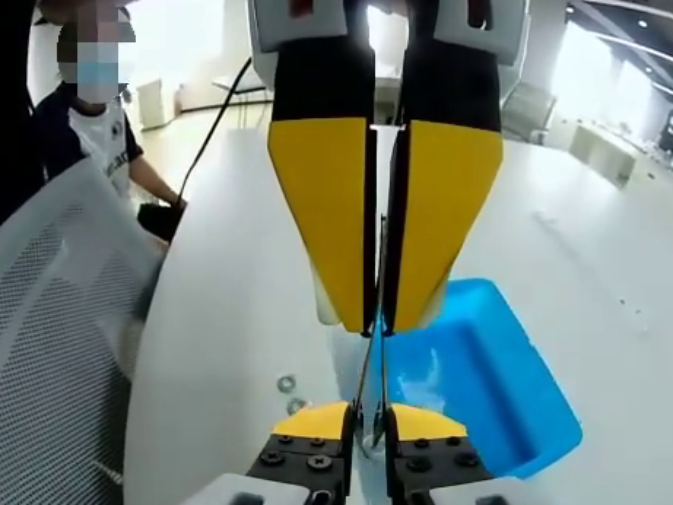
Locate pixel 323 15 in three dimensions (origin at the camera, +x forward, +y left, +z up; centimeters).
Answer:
(5.9, 0.5, 5.8)

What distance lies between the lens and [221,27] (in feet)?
9.974

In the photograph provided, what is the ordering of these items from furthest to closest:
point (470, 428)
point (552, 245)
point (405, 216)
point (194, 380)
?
1. point (552, 245)
2. point (194, 380)
3. point (470, 428)
4. point (405, 216)

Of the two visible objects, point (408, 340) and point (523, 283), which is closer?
point (408, 340)

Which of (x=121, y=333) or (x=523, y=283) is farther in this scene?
(x=523, y=283)

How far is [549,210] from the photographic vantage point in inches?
18.82

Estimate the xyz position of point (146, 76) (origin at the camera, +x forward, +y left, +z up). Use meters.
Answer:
(3.044, 2.597, 2.334)

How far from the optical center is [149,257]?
318mm

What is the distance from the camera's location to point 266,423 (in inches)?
7.74

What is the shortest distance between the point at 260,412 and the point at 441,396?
0.460 ft

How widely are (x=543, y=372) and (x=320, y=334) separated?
18.7cm

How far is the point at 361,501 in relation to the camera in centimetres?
15.3

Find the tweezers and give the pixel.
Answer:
(375,329)

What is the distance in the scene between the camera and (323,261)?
64 millimetres

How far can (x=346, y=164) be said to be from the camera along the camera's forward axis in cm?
6.1

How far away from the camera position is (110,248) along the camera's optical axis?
0.261m

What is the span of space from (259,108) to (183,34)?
167.4cm

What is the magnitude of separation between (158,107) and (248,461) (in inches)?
163.79
